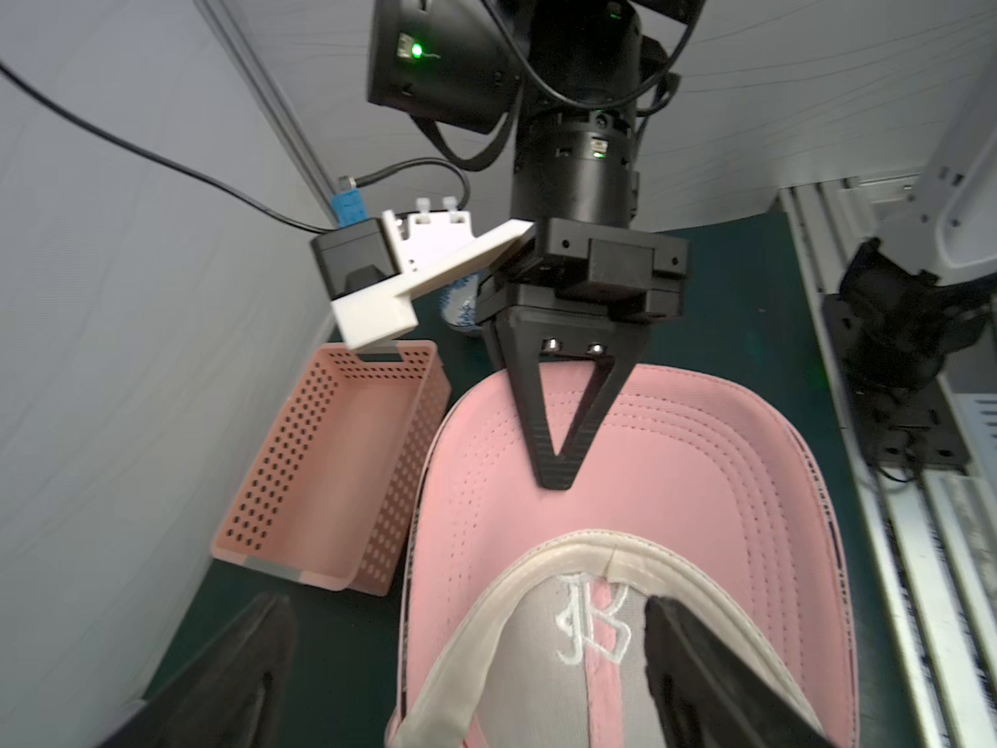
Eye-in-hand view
The lateral move that lines the hand up with the pink baseball cap at (694, 512) is 9.8 centimeters right.
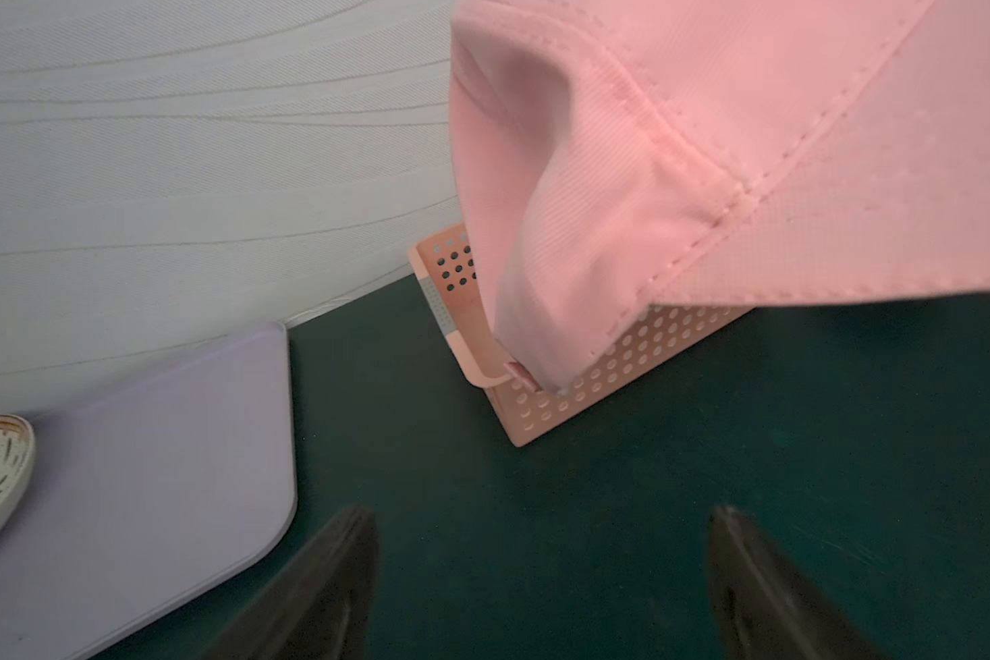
The lateral move that lines the hand up with the pink baseball cap at (791, 94) is 4.7 centimeters right.
